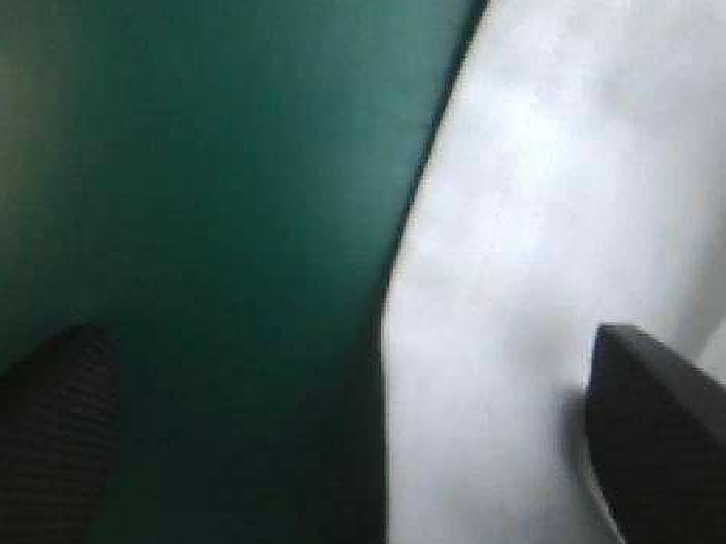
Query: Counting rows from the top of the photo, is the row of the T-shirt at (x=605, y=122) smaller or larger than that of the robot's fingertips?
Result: smaller
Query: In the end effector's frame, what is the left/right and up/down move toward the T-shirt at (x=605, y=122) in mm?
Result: right: 40 millimeters, up: 36 millimeters
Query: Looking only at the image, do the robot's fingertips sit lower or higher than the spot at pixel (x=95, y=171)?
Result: lower
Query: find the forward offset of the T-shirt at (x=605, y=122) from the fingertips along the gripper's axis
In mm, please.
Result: 19 millimeters
